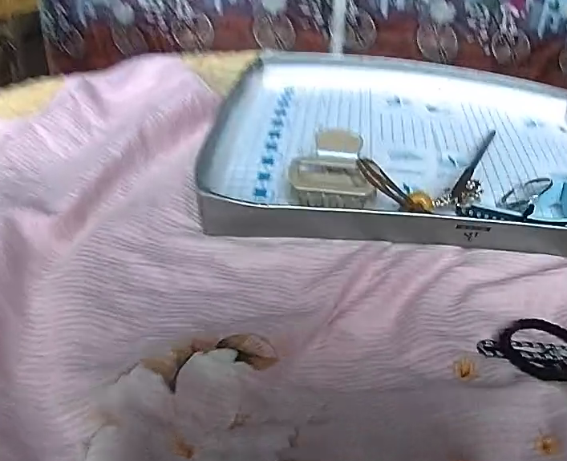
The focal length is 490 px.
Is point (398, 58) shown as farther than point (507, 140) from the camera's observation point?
Yes

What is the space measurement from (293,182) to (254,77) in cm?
20.3

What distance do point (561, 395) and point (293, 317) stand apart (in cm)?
14.9

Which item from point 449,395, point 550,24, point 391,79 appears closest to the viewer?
point 449,395

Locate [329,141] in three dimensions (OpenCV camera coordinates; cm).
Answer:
(3.0, -6.3, 34.6)

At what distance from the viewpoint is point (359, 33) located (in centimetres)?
105.6

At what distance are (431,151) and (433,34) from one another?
750mm

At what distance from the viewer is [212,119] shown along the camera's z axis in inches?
16.62

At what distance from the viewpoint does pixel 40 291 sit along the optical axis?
0.889 ft

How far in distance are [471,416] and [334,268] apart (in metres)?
0.134

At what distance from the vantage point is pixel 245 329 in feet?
0.830

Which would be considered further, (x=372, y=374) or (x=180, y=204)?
(x=180, y=204)

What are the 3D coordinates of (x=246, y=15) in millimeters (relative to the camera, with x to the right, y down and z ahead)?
(-109, -493, 1060)

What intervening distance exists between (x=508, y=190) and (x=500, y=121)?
5.08 inches

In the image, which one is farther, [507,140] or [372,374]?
[507,140]

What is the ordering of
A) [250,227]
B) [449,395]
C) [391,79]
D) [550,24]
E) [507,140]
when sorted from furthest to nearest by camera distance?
[550,24] > [391,79] > [507,140] > [250,227] > [449,395]

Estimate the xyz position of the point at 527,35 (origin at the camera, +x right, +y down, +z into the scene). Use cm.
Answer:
(52.5, -48.4, 99.0)

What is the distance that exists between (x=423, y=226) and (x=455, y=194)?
3.6 centimetres

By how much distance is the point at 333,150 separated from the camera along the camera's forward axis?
0.345m

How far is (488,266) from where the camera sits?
0.299 meters

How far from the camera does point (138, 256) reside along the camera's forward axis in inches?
11.82

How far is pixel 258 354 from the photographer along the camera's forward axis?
23.9 cm

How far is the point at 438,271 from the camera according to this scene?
0.299 m
